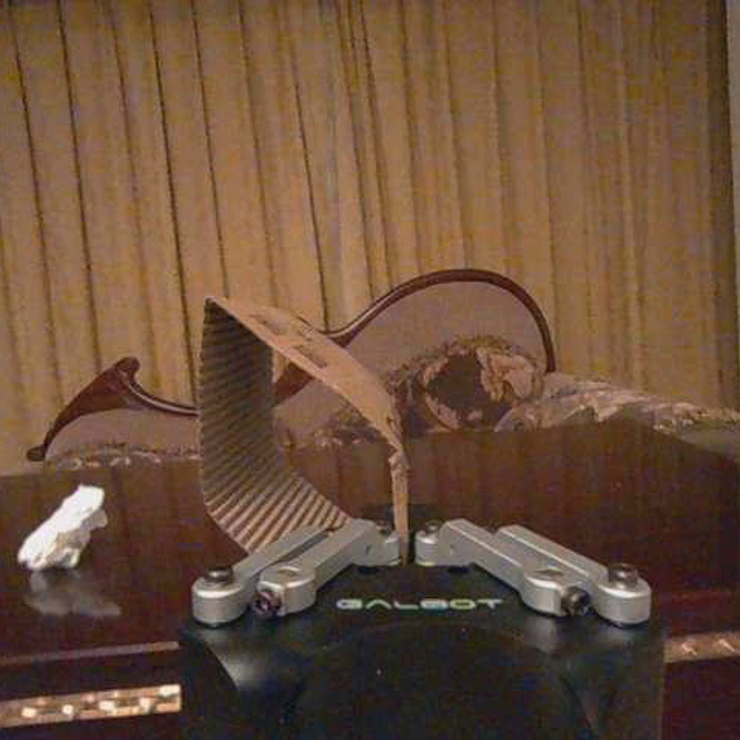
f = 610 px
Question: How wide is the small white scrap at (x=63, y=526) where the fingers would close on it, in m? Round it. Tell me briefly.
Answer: The estimated width of the small white scrap at (x=63, y=526) is 0.04 m.

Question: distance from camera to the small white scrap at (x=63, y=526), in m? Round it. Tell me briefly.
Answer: The camera is separated from the small white scrap at (x=63, y=526) by 0.44 m.

